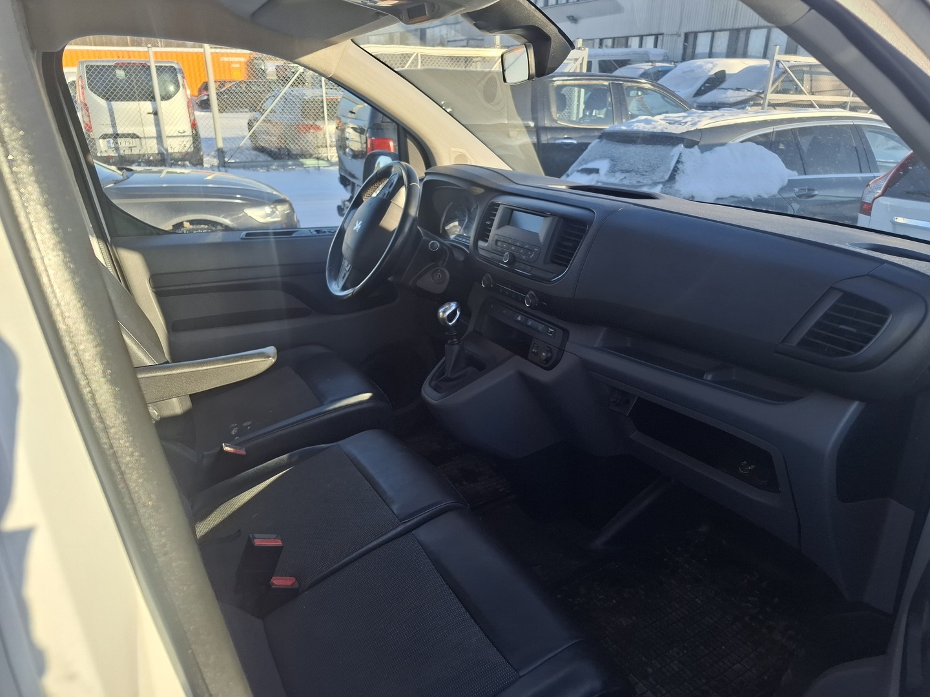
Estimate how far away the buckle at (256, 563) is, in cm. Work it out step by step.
Edges: (267, 534), (248, 592)
True size ≈ 10.5 cm
Size in pixels = √((267 − 248)² + (592 − 534)²) = 61 px
Focal length ≈ 620 px
Distance = focal length × true size ÷ size in pixels = 620 × 10.5 ÷ 61 = 106.7 cm
